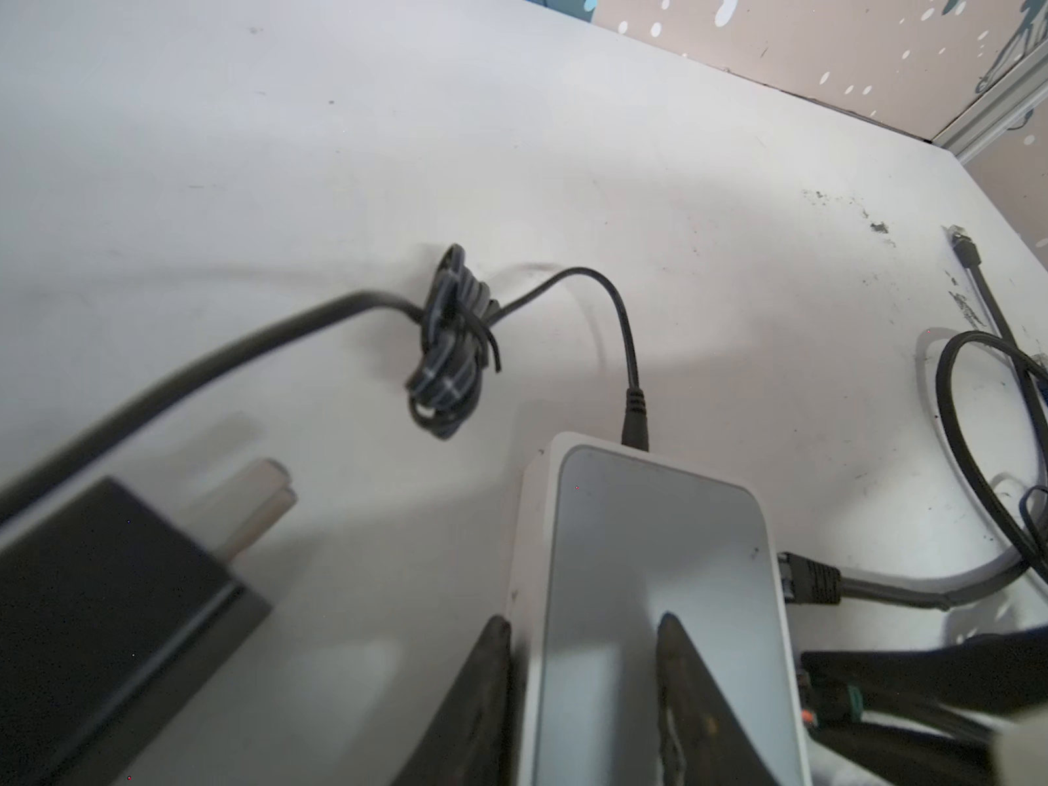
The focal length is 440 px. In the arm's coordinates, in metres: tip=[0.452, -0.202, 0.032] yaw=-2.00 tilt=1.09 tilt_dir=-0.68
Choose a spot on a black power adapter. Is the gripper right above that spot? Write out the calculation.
Black power adapter: pixel (92, 613)
Spot straight below the gripper: (577, 638)
Offset right in the picture ≈ -0.076 m
Offset up in the picture ≈ -0.001 m
Picture right, in the arm's axes = (cos(yaw), sin(yaw)) = (cos(-2.00), sin(-2.00)) = (-0.416, -0.909)
Picture up, in the arm's axes = (-sin(yaw), cos(yaw)) = (0.909, -0.416)
Move = offset right * picture right + offset up * picture up = -0.076 * (-0.416, -0.909) + (-0.001) * (0.909, -0.416) = (0.031, 0.070) m
Target = tip + move = (0.452, -0.202) + (0.031, 0.070) = (0.483, -0.132) m
Distance to move = sqrt(0.031^2 + 0.070^2) = 0.077 m
Lined up (within 0.02 m)? 0.077 >= 0.02, so no
